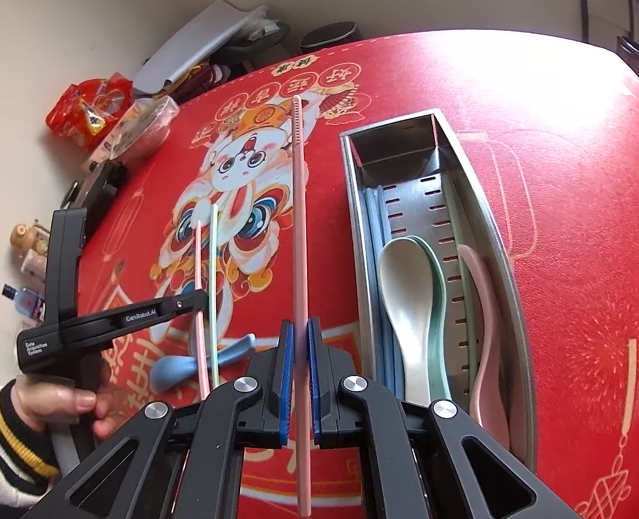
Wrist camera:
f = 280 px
Work out how far the point at (159, 56) is from the camera's viewpoint. (Unit: m) Use a full sentence.
Answer: The range from the camera to the point at (159, 56) is 0.735 m.
Looking at this photo, what's the depth of the point at (152, 89) (m)? Use a full sentence.
Answer: The depth of the point at (152, 89) is 0.715 m.
distance camera the point at (335, 301)
(Unit: m) Use a full sentence.
Answer: Relative to the camera, the point at (335, 301) sits at a depth of 0.219 m.
Give me the depth of the point at (162, 195). (Unit: m) Use a full sentence.
Answer: The point at (162, 195) lies at roughly 0.413 m from the camera.
What's the camera's distance to the point at (223, 232) (m)? Use a full sentence.
Answer: The camera depth at the point at (223, 232) is 0.305 m.
How much depth separates the point at (296, 354) from the point at (470, 255) (m)? Use a full sentence.
Answer: The extra depth of the point at (470, 255) over the point at (296, 354) is 0.056 m.
